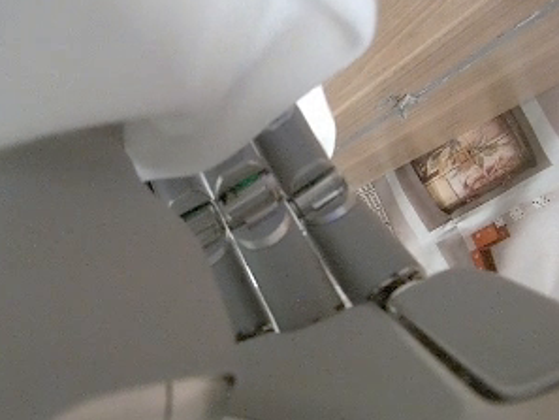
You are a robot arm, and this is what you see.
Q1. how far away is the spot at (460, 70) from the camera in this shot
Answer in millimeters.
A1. 365 mm

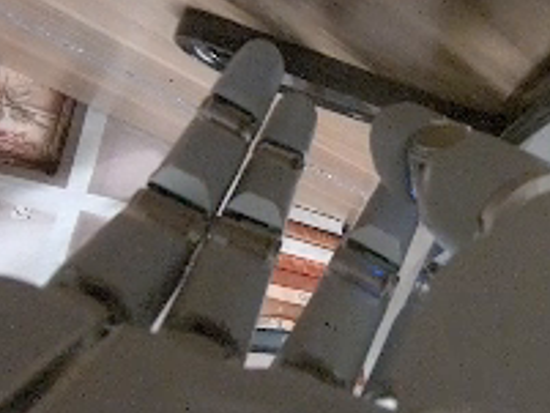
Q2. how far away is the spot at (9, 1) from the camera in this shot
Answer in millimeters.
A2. 316 mm

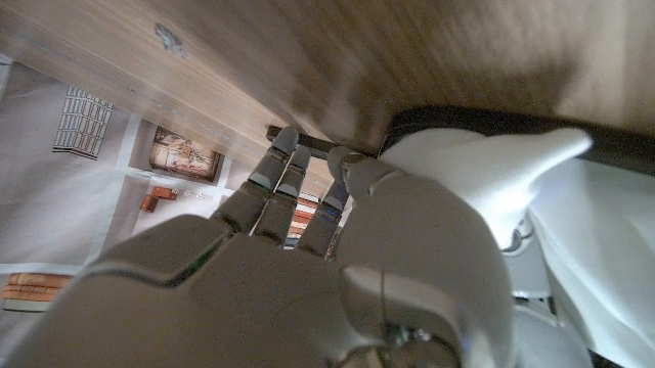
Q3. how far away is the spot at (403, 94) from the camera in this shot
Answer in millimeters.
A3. 102 mm

